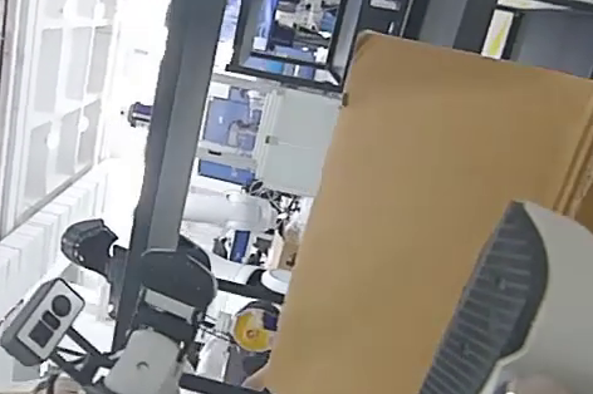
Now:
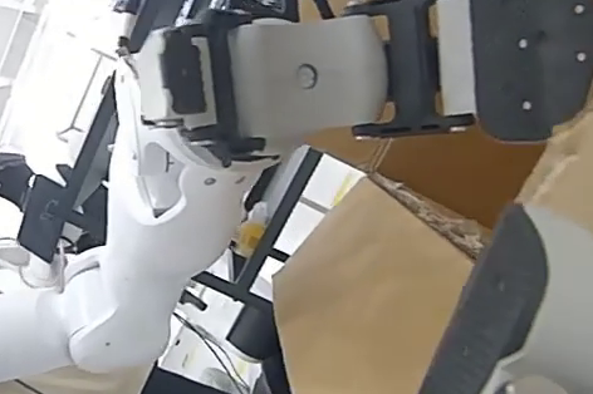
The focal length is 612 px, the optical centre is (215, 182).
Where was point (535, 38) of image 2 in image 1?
out of view
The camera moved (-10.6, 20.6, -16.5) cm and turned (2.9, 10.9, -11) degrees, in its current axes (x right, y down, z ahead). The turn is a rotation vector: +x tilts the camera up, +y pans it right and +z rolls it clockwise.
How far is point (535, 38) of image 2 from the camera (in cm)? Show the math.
Same point in image 1: out of view, so can't triangulate
Depth by eye ≈ 17.8 cm
